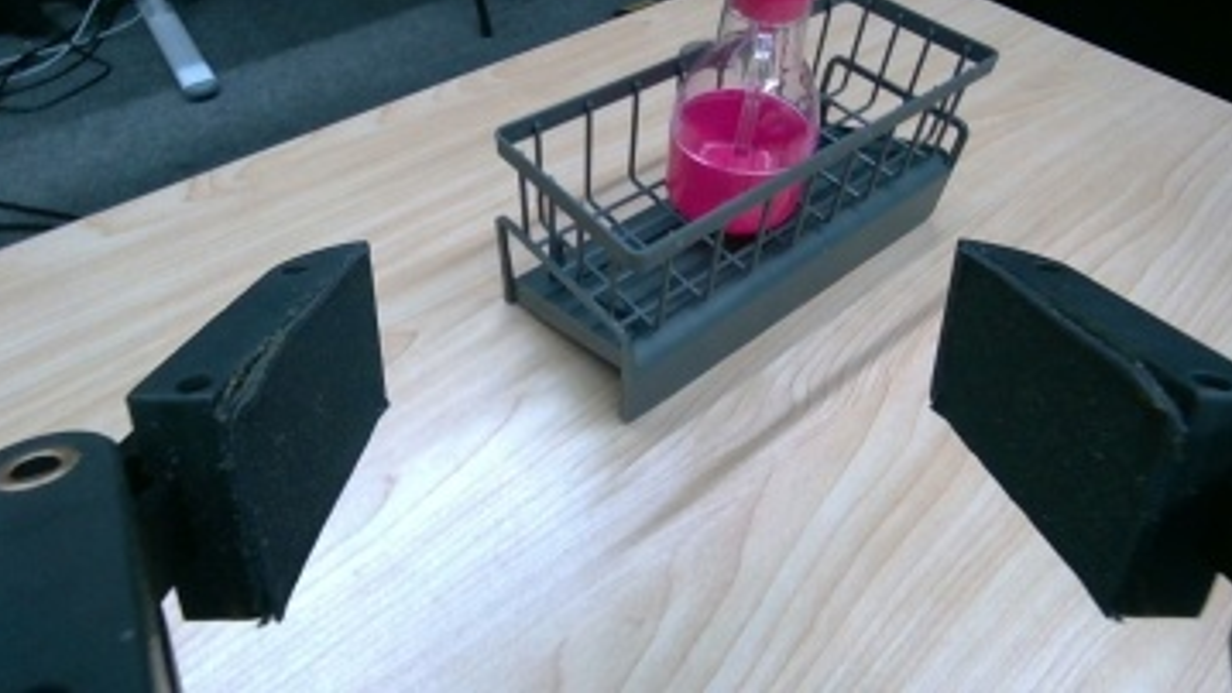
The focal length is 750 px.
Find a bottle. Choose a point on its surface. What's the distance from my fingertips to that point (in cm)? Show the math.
Where the fingertips would meet: pixel (667, 294), depth ≈ 11.2 cm
Bottle: pixel (742, 118), depth ≈ 30.2 cm
Forward = object depth - fingertip depth = 30.2 - 11.2 = 19.0 cm
Right of the fingertips ≈ 4.8 cm
Down from the fingertips ≈ -6.8 cm
Total distance = √(forward² + right² + down²) = √(19.0² + 4.8² + (-6.8)²) = 20.7 cm
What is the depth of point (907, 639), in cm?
26.7
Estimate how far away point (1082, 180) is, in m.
0.453
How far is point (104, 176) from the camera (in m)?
1.421
